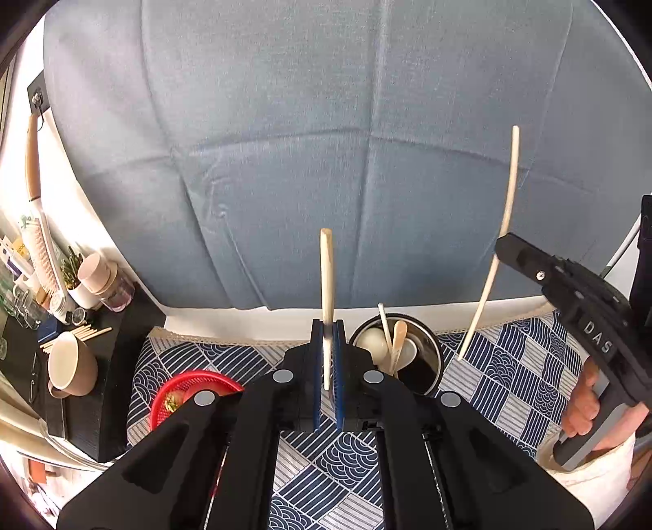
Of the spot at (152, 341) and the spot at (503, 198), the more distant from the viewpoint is the spot at (152, 341).
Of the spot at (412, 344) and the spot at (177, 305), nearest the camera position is the spot at (412, 344).
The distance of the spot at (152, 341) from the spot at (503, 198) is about 23.9 inches.
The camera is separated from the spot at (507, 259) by 5.3 inches.
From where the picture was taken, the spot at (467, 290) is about 16.2 inches away.
